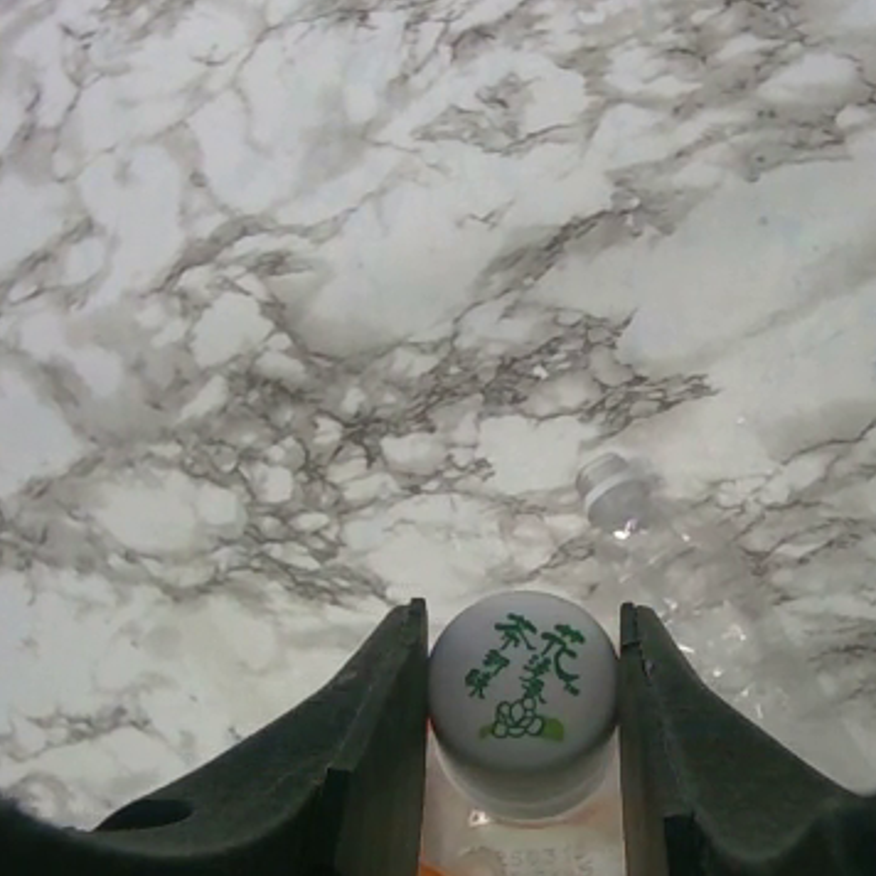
Imagine walking toward the camera from a point far beyond both objects along its line of sight. Which would you reach first, the whitish round plastic cap at [522, 697] or the bottle at [675, 564]? Answer: The bottle
Shifting the bottle at [675, 564] which way, left or right in the camera view, would widen the horizontal gap between it and the whitish round plastic cap at [522, 697]? Answer: Right
Would the camera flash's light be weaker by the time it reached the bottle at [675, 564] than at the whitish round plastic cap at [522, 697]? Answer: Yes
In a list sorted by increasing x-coordinate, would an object exactly at the image centre come before or after the bottle at [675, 564]? Answer: Before
